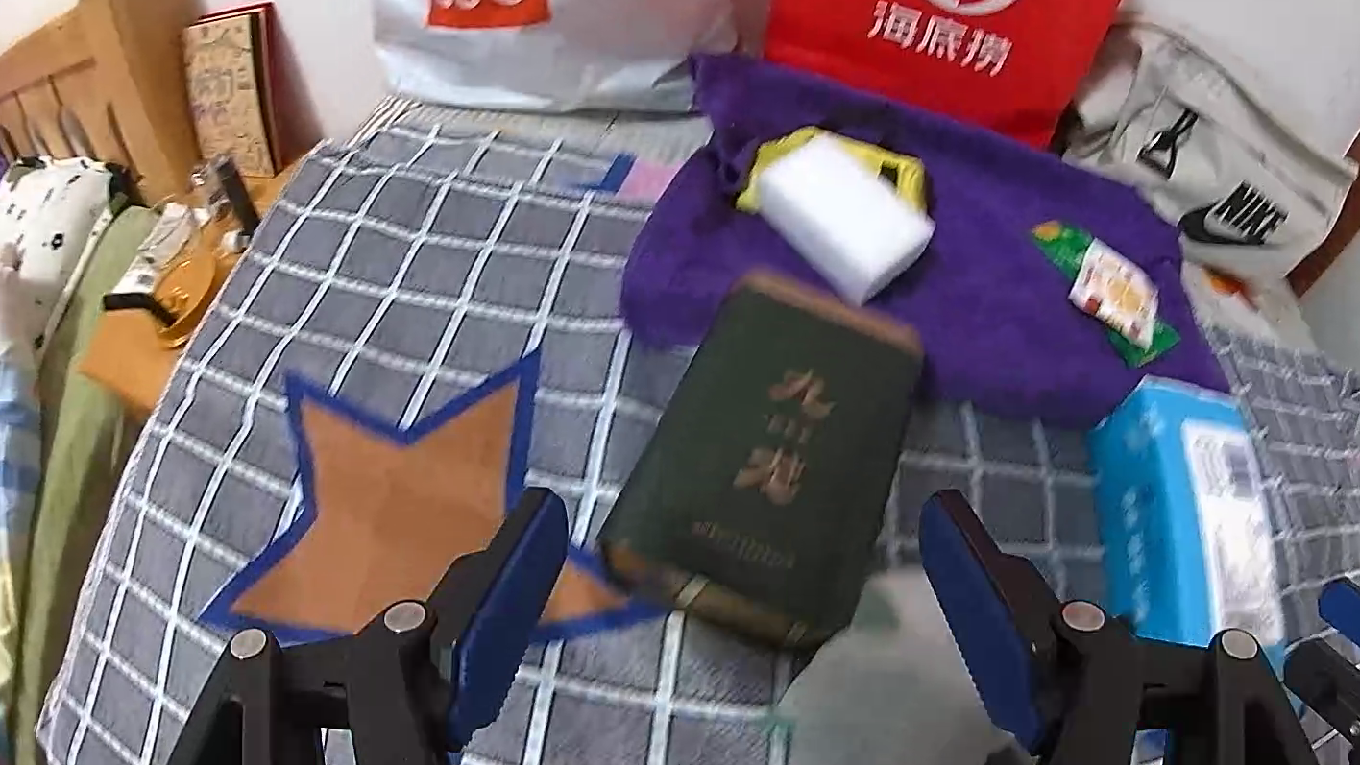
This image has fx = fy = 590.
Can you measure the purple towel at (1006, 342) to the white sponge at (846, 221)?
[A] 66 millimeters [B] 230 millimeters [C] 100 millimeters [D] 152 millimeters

C

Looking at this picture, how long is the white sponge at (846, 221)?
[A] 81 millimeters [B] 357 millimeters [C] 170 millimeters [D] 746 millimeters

A

